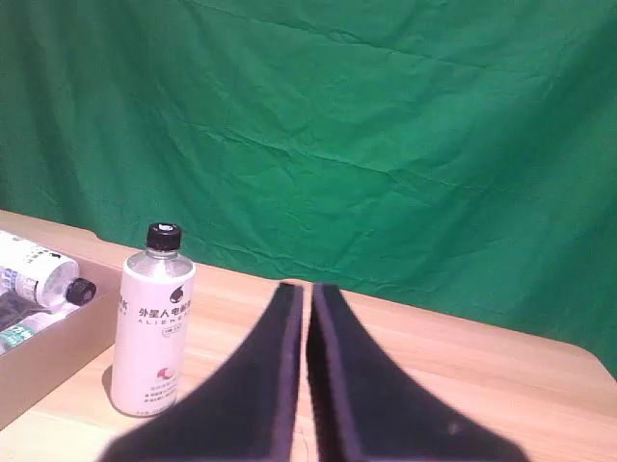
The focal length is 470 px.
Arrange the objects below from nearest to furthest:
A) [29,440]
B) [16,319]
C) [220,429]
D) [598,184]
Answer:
1. [220,429]
2. [29,440]
3. [16,319]
4. [598,184]

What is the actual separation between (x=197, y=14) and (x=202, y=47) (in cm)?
6.6

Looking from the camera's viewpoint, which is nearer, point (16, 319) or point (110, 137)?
point (16, 319)

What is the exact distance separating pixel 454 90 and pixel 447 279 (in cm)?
41.9

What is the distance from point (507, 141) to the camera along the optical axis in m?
0.990

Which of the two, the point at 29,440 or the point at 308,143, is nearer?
the point at 29,440

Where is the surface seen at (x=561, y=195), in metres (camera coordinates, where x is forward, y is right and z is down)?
(1.002, 0.534, -0.037)

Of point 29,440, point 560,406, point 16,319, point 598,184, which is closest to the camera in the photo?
point 29,440

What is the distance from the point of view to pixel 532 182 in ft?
3.298

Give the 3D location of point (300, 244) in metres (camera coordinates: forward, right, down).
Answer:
(1.113, -0.015, 0.075)

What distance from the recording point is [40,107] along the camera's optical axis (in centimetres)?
105.6

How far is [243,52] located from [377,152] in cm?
36.0

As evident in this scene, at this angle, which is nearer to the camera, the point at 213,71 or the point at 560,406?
the point at 560,406

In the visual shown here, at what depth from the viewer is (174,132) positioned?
1.093m

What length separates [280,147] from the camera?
3.488ft

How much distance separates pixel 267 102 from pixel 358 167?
0.246 metres

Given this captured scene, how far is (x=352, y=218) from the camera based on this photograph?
3.545 feet

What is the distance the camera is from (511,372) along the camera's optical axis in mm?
681

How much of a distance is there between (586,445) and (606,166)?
61.9 centimetres

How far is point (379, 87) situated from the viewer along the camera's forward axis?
100.3 cm

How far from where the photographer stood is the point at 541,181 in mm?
1002

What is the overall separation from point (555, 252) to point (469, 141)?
311 mm

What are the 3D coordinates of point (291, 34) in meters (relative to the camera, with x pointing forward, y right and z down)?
(1.003, -0.031, -0.379)
